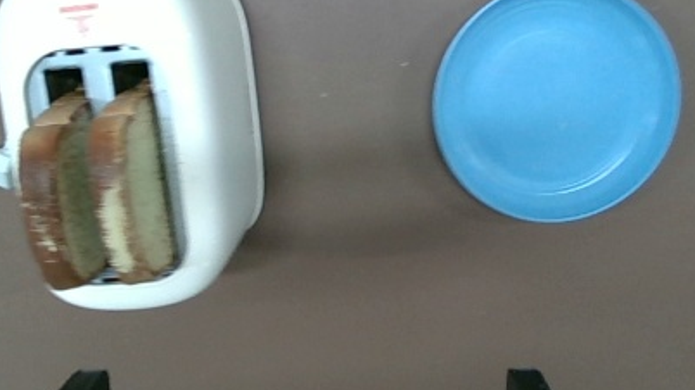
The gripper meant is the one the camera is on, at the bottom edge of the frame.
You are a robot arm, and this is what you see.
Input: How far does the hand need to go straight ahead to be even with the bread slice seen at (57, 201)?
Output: About 19.6 cm.
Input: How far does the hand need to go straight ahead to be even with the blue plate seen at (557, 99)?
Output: About 40.1 cm.
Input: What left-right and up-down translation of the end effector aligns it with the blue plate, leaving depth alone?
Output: Correction is 18.0 cm to the right and 5.5 cm up.
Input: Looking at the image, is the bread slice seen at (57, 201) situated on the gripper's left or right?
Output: left
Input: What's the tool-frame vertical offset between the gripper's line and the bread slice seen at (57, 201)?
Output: Moving 0.8 cm up aligns it.
